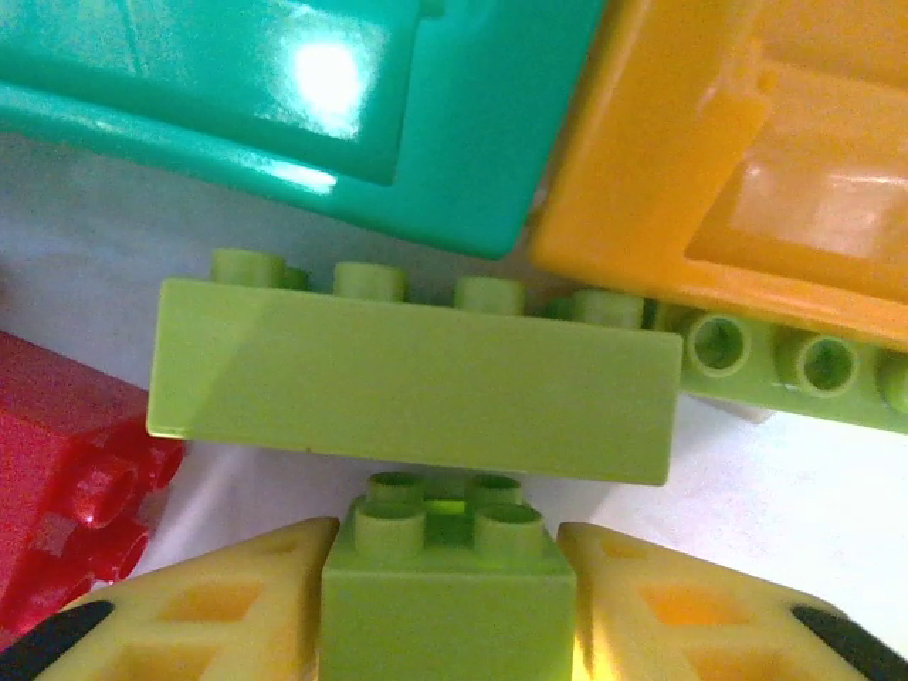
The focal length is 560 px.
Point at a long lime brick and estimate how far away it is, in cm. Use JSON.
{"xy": [351, 372], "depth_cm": 6.7}
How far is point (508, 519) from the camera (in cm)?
7.1
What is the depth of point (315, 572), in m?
0.075
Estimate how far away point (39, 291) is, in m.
0.096
